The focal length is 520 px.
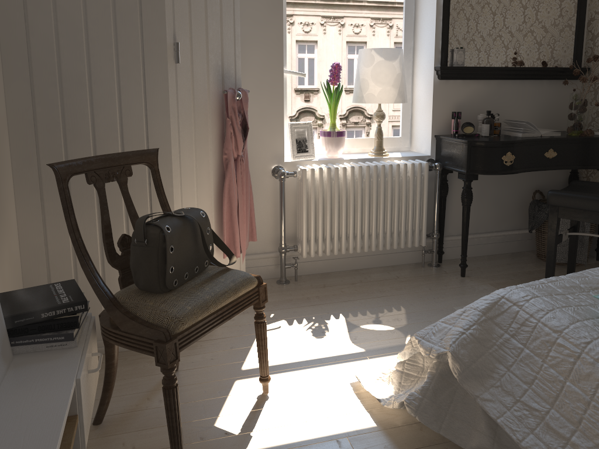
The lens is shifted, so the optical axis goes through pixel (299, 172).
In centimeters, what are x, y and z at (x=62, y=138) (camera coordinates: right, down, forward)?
(-94, -14, 205)

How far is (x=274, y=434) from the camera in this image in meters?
1.69

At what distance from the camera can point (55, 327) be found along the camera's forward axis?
4.45 ft

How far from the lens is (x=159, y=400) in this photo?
188cm

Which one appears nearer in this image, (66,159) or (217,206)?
(66,159)

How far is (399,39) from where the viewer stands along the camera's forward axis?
11.0 feet

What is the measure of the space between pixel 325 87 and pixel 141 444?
2094 mm

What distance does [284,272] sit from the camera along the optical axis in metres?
2.98

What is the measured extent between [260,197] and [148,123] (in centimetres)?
100

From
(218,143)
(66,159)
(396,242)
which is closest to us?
(66,159)

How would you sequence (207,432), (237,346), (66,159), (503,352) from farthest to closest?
(237,346)
(66,159)
(207,432)
(503,352)

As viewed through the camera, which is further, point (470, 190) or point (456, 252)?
point (456, 252)

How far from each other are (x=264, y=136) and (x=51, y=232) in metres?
1.25

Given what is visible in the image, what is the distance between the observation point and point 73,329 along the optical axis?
1372 millimetres

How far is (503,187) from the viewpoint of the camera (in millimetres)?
3438

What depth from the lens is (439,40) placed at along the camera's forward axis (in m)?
3.14

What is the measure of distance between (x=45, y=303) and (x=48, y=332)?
0.27 feet

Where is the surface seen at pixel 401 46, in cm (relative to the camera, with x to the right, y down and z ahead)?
(66, -82, 335)

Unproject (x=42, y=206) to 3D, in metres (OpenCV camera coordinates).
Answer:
(-1.03, 0.13, 2.07)

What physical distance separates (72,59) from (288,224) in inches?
60.0

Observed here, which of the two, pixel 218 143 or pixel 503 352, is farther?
pixel 218 143

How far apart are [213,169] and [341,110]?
118cm

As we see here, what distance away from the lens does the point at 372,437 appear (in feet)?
5.49
